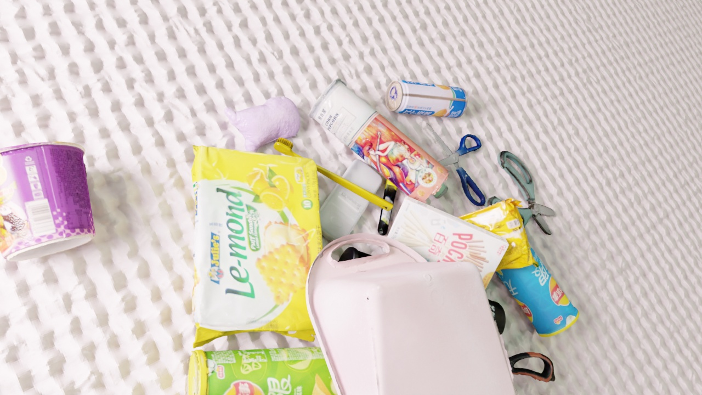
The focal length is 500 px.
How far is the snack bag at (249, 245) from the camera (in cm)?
61.9
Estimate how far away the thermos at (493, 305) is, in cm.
69.1
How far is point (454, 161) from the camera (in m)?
0.829
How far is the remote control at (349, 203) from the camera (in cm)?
72.5
